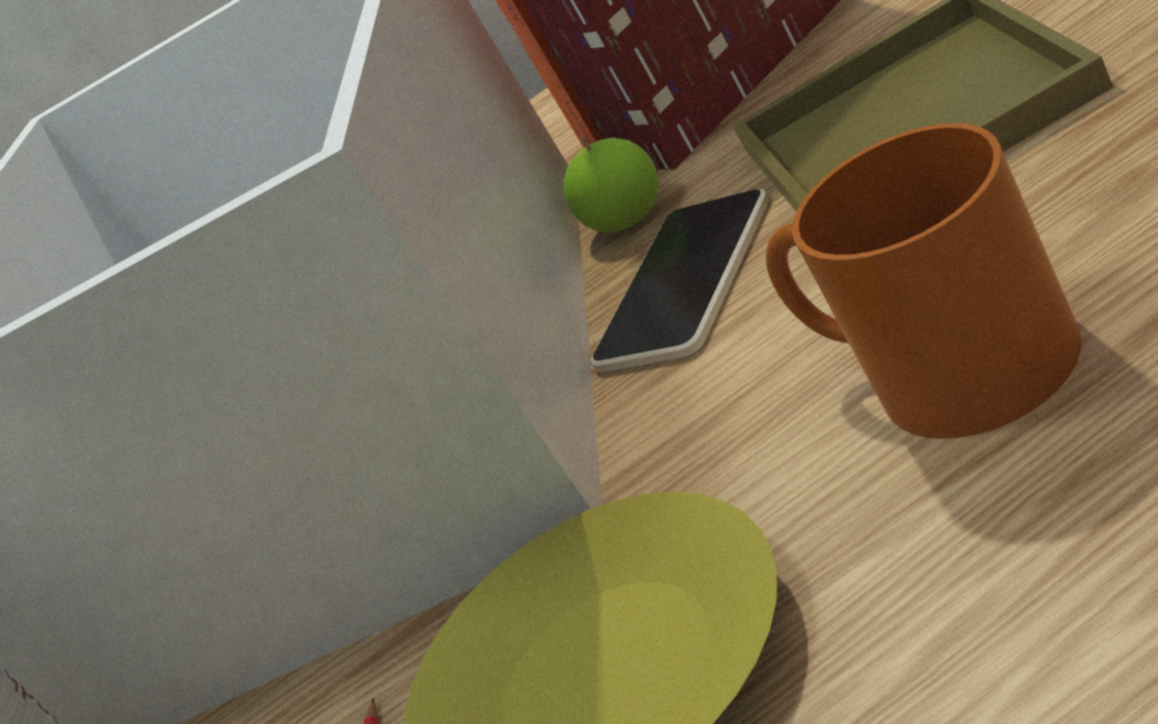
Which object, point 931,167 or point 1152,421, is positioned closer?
point 1152,421

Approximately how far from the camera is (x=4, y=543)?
0.682 meters

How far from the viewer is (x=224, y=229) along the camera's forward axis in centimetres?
60.3

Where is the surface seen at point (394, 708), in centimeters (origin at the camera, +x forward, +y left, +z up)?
(66.4, 8.3, -15.6)

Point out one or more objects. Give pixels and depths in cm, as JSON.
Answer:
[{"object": "mug", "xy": [936, 294], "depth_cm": 57.0}, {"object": "tray", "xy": [925, 87], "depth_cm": 86.2}]

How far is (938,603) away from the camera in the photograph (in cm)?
54.5

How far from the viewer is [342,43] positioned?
0.965 meters

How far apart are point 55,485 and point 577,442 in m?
0.242

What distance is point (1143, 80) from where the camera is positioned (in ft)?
2.469

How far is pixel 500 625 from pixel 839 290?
21.1 centimetres

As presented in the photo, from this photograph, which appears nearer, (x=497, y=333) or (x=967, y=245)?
(x=967, y=245)

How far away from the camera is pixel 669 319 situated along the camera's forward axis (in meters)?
0.793

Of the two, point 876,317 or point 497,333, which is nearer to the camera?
point 876,317

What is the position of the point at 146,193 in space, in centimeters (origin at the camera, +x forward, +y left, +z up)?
(101.5, 29.9, 11.6)

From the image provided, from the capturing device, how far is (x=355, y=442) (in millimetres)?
660

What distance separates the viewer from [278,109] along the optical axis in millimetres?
987

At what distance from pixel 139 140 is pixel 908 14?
1.703 ft

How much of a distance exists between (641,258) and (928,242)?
0.339 m
